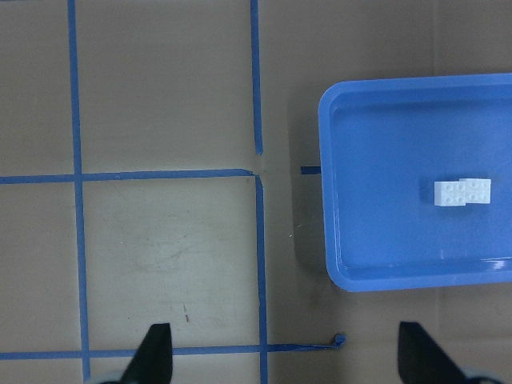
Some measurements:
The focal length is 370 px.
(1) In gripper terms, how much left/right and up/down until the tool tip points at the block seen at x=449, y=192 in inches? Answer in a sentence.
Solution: Pointing the fingers straight at the block seen at x=449, y=192 calls for a shift of 9.2 in to the right and 0.9 in up.
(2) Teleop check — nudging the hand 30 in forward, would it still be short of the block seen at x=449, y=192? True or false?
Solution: False.
